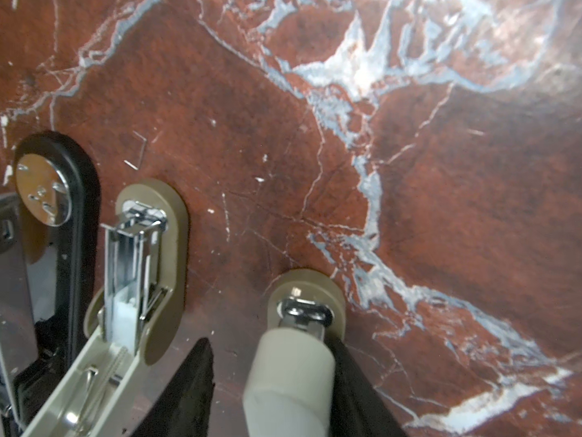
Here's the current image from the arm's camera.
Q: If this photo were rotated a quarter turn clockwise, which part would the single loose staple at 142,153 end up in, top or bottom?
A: Top.
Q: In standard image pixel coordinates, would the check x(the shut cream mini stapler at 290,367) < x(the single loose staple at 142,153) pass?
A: No.
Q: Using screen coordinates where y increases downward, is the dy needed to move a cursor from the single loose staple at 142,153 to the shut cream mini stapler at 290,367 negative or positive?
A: Positive.
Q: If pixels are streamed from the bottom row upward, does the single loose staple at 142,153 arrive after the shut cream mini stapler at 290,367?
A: Yes.
